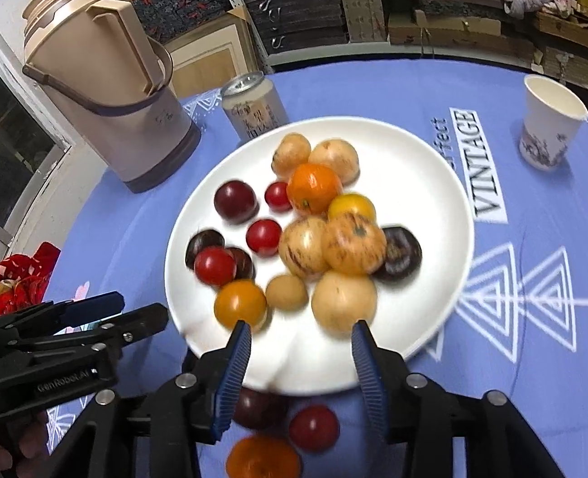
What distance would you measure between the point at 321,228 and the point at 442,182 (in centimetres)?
10.9

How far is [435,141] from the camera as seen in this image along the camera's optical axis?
260 mm

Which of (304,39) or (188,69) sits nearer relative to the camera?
(304,39)

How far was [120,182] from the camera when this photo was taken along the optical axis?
0.446m

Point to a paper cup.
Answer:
(548, 126)

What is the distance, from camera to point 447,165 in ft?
0.647

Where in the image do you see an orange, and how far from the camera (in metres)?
(264, 465), 0.123 metres

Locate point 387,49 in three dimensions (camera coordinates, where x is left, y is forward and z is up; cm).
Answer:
(-38.3, 92.3, 80.7)

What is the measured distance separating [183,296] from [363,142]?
8.74 inches

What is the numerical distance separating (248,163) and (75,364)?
25.5 cm

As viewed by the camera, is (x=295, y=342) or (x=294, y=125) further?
(x=294, y=125)

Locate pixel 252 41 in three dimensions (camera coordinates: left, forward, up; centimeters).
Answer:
(18.4, 98.0, 86.1)

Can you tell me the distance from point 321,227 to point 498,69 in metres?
0.436

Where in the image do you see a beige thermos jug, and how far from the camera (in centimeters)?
(101, 83), 24.3 centimeters

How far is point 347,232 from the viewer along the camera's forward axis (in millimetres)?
163

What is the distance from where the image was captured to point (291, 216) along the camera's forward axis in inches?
10.04

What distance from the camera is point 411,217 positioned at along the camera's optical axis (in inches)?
8.39

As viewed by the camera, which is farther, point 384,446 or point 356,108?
point 356,108

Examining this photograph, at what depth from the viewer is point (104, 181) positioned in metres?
0.475

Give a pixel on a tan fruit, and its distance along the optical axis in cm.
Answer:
(343, 303), 16.5 cm

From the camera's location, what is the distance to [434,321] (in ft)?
0.467
